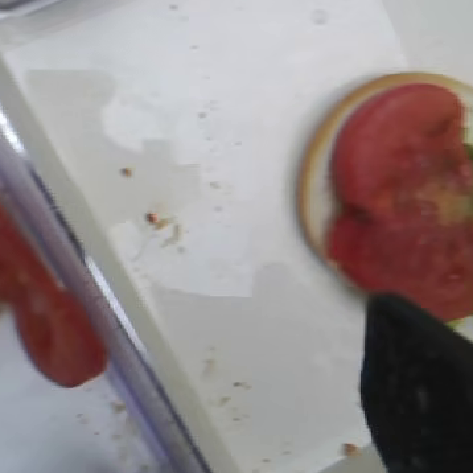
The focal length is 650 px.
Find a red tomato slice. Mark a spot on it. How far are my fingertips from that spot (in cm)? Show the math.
Where the fingertips would meet: at (174, 342), depth ≈ 12.1 cm
Red tomato slice: at (60, 341), depth ≈ 21.8 cm
Ahead = object depth − fingertip depth = 21.8 − 12.1 = 9.7 cm
Right of the fingertips ≈ -3.8 cm
Down from the fingertips ≈ 2.2 cm
Distance = √(ahead² + right² + down²) = √(9.7² + (-3.8)² + 2.2²) = 10.6 cm
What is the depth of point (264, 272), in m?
0.264
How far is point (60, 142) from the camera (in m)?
0.245
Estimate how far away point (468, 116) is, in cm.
24.8
